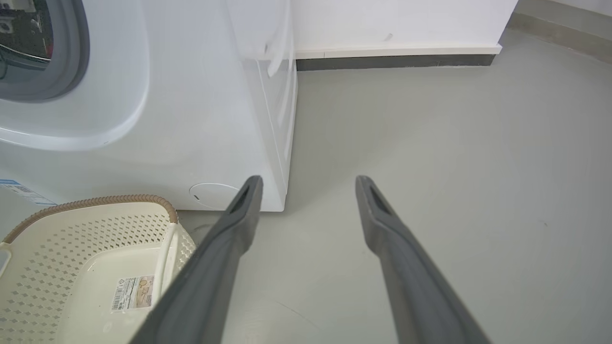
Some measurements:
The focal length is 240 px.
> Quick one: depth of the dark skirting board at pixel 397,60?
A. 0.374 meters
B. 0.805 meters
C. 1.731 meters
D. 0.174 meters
B.
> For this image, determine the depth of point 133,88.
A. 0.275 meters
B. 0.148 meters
A.
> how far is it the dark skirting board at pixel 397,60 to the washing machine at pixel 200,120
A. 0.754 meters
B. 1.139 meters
A.
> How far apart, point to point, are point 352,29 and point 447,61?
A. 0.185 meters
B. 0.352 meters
B.
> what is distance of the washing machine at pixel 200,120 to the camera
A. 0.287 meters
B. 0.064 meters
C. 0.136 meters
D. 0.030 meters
A.
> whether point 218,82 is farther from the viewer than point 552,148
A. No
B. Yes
A.
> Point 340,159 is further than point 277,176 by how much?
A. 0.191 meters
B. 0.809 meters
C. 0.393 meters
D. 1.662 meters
A.
